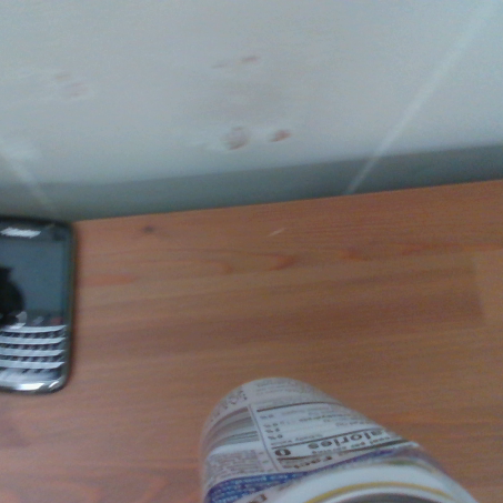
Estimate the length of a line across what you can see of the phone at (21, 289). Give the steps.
True span ≈ 11.0 cm
Endpoints: (14, 390), (27, 218)
Span in pixels = √((27 - 14)² + (390 - 218)²) = 172 px
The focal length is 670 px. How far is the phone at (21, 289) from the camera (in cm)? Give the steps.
Depth = focal length × true span / span in pixels = 670 × 11.0 / 172 = 42.8 cm
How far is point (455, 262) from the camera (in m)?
0.426
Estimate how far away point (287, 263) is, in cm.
42.6
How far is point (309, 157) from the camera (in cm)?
46.9
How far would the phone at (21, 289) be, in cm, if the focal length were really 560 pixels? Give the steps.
Depth = focal length × true span / span in pixels = 560 × 11.0 / 172 = 35.8 cm
